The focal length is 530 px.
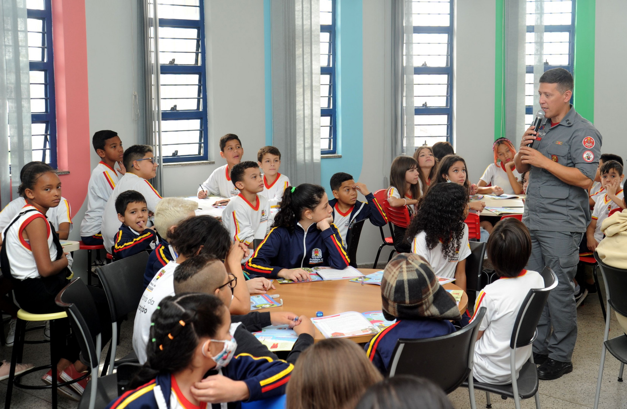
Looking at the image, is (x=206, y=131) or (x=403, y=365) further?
(x=206, y=131)

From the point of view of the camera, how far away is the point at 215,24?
5.60 m

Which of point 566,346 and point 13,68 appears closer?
point 566,346

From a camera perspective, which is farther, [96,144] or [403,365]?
[96,144]

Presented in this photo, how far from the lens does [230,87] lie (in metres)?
5.72

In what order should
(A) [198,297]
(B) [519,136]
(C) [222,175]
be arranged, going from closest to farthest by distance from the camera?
(A) [198,297]
(C) [222,175]
(B) [519,136]

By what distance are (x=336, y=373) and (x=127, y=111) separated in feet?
15.5

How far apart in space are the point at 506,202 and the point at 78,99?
4.10 meters

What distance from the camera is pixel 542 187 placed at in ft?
10.5

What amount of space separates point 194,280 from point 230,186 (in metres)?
3.61

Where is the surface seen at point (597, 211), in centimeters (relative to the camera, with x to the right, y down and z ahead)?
(241, 6, 452)

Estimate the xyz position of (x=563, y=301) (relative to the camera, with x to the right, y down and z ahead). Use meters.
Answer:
(1.49, 0.58, 3.17)

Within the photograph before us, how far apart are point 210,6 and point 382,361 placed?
4.78 metres

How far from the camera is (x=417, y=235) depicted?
3102 millimetres

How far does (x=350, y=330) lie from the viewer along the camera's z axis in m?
2.06

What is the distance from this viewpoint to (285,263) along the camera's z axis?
3184 mm

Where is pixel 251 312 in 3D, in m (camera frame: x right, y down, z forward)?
(-0.25, 0.43, 2.13)

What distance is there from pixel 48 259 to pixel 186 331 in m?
2.08

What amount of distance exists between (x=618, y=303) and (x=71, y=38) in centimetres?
480

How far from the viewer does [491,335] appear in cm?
227

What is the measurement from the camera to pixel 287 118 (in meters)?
5.84

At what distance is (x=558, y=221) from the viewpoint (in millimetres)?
3119

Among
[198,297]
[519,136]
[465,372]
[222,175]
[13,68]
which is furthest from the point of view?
[519,136]
